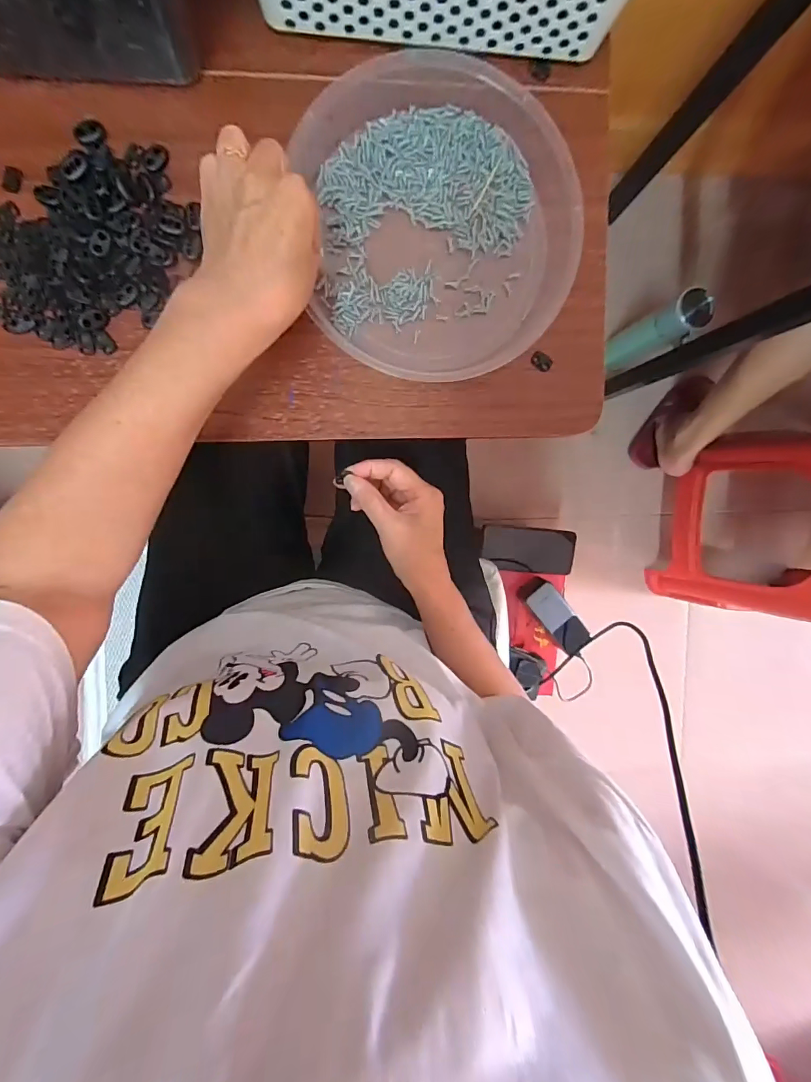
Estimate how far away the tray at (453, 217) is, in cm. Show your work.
Endpoints: (436, 49), (436, 382)
Real size ≈ 27.0 cm
Size in pixels = 382 - 49 = 333 px
Focal length ≈ 450 px
Distance = focal length · real size / size in pixels = 450 · 27.0 / 333 = 36.5 cm
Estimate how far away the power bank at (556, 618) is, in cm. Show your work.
Endpoints: (530, 583), (581, 649)
Real size ≈ 14.1 cm
Size in pixels = √((581 - 530)² + (649 - 583)²) = 83 px
Distance = focal length · real size / size in pixels = 450 · 14.1 / 83 = 76.4 cm
